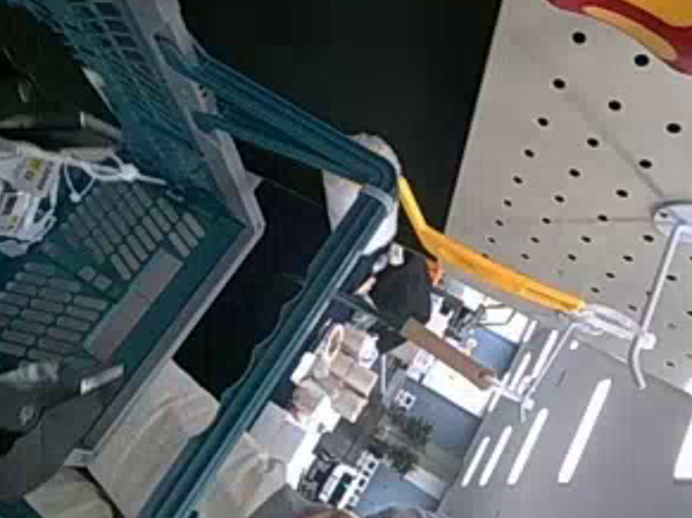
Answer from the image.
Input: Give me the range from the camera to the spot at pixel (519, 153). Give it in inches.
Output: 12.6 inches or so.
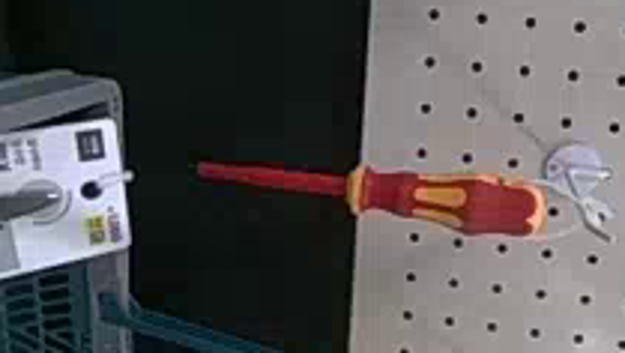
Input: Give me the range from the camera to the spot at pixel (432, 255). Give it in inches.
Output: 16.9 inches or so.
